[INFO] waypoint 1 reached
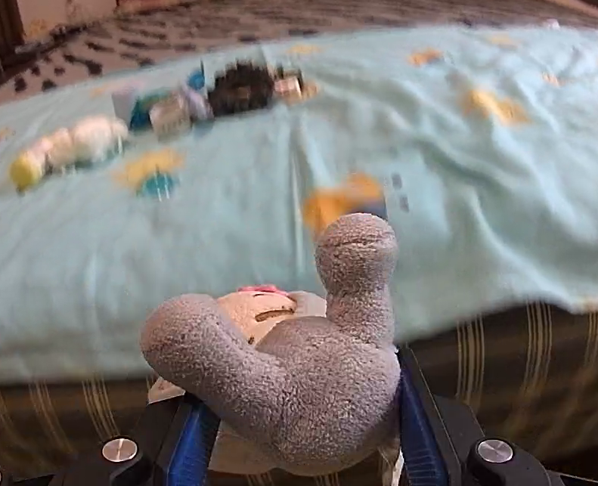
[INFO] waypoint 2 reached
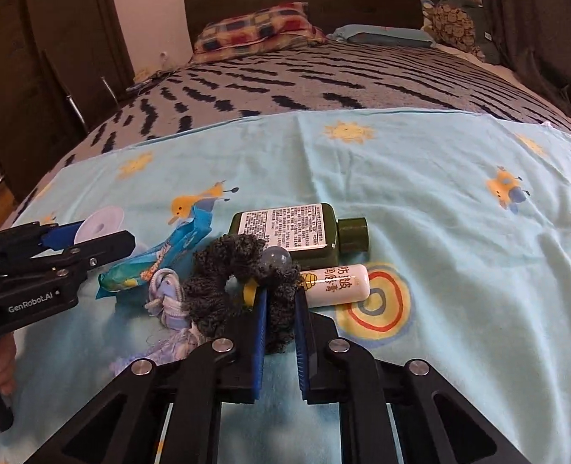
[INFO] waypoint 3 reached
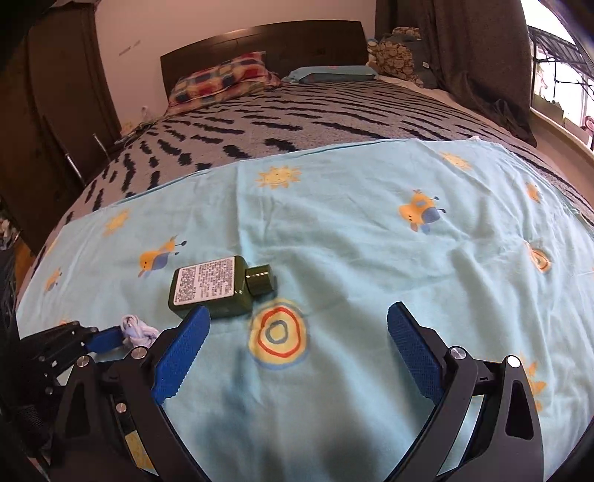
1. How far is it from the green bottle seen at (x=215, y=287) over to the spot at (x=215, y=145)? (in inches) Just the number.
16.4
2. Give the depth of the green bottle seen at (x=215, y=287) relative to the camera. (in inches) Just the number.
6.0
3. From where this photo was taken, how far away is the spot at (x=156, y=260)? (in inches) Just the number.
8.6
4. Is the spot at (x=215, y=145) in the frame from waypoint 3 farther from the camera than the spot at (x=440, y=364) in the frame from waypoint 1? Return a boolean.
True
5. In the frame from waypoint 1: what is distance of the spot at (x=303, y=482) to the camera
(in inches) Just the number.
10.5
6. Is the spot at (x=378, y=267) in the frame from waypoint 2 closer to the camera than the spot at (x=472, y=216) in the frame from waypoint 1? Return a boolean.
True
